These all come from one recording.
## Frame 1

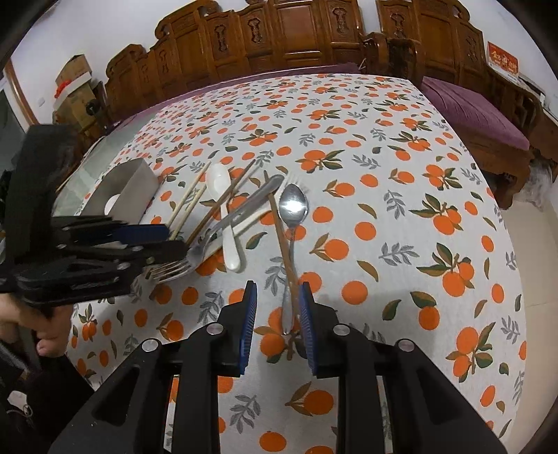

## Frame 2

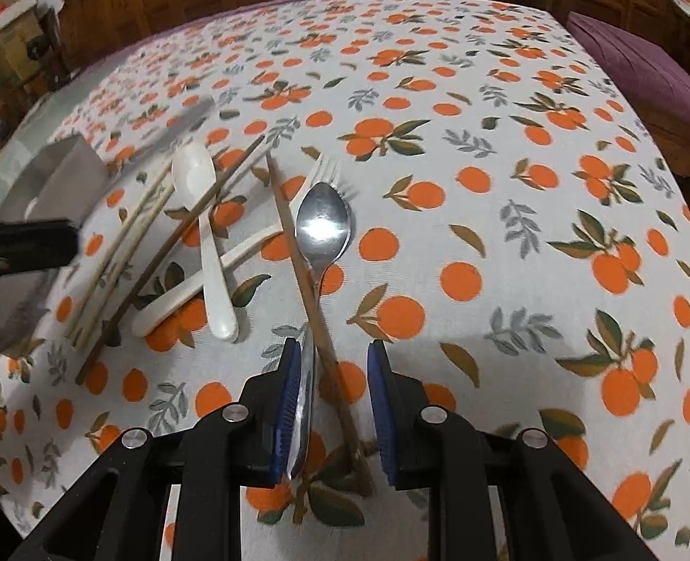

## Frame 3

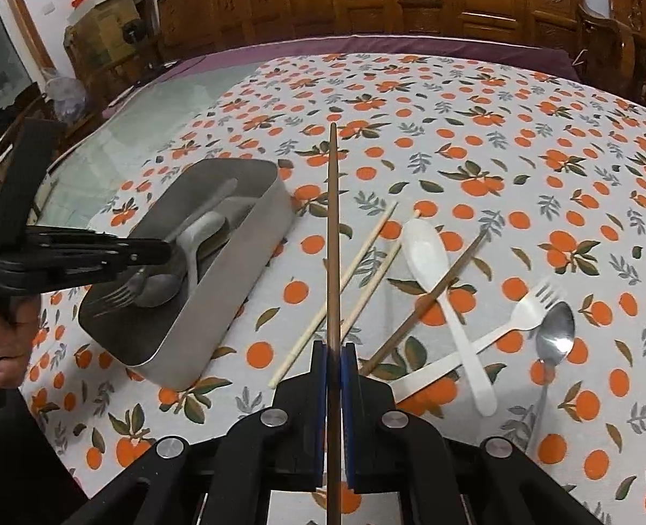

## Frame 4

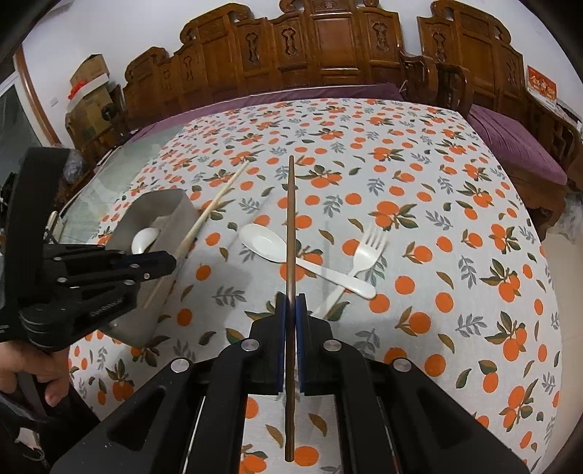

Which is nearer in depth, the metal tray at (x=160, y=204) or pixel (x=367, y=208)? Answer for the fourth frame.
Should be pixel (x=367, y=208).

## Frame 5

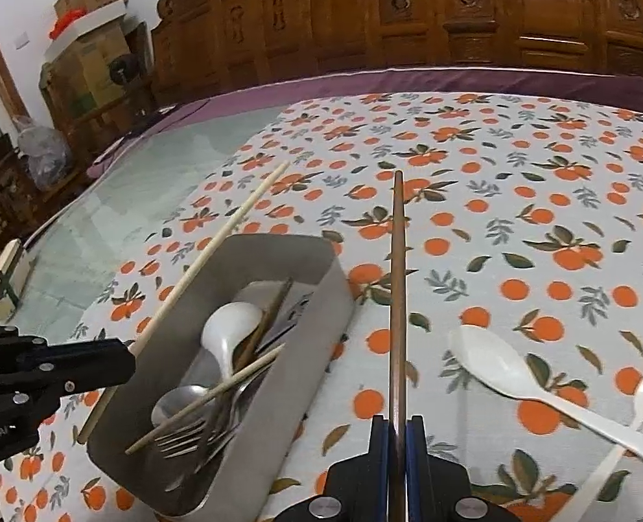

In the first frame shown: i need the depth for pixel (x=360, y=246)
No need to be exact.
184 mm or so.

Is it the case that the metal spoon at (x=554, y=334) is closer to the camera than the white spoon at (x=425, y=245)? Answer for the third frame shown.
Yes.

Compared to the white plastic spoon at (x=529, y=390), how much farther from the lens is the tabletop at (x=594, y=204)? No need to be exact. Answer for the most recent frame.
About 109 mm.

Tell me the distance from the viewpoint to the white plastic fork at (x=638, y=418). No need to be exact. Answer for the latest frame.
Roughly 164 mm from the viewpoint.

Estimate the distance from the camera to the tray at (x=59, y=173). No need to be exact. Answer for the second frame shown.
Somewhere near 190 mm.

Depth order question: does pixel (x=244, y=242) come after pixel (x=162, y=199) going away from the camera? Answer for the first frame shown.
No.

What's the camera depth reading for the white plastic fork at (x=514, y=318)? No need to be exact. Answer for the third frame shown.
Roughly 205 mm.

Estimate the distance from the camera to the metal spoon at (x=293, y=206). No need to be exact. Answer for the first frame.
Depth: 207 mm.

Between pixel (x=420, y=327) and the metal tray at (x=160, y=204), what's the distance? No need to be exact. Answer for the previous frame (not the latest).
It's about 377 mm.

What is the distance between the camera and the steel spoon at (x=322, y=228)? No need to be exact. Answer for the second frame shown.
It's 167 mm away.

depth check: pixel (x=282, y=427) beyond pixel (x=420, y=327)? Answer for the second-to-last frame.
No.

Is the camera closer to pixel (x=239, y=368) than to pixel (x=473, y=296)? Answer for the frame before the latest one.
Yes.

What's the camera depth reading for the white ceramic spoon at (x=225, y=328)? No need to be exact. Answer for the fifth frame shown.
Looks like 296 mm.

